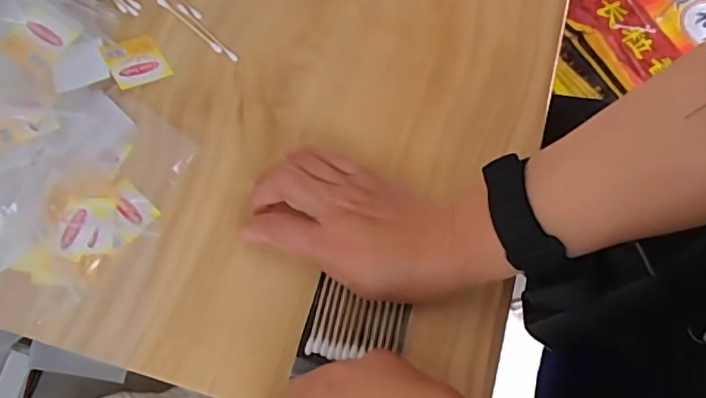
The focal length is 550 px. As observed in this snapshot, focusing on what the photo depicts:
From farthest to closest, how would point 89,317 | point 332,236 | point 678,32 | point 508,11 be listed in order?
point 678,32, point 508,11, point 89,317, point 332,236

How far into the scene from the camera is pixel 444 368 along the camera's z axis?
34.4cm

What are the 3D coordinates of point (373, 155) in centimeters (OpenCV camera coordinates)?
(1.4, -3.0, 37.5)

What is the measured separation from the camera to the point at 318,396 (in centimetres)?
26.9

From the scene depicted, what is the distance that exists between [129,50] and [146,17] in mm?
34

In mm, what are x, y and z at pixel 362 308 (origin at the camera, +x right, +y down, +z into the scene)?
(6, 68, 342)

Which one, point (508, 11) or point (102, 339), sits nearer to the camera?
point (102, 339)

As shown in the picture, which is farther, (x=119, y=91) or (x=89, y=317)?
(x=119, y=91)

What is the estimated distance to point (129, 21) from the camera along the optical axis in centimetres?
42.8

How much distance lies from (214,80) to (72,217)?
0.449 feet

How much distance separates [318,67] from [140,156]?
142mm

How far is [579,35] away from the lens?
1.003 m

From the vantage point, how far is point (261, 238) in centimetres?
33.1

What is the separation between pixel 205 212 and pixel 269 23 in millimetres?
156

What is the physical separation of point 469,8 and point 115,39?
0.275m

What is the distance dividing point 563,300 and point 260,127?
8.97 inches

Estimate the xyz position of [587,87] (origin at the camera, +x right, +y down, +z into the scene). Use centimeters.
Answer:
(41.1, -19.5, 97.0)

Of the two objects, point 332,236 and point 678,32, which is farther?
point 678,32

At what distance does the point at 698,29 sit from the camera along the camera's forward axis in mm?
999

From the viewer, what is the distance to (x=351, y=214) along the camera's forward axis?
1.054ft

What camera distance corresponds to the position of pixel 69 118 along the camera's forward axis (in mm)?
384

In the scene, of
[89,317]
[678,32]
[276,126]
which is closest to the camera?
[89,317]

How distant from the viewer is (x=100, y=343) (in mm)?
346
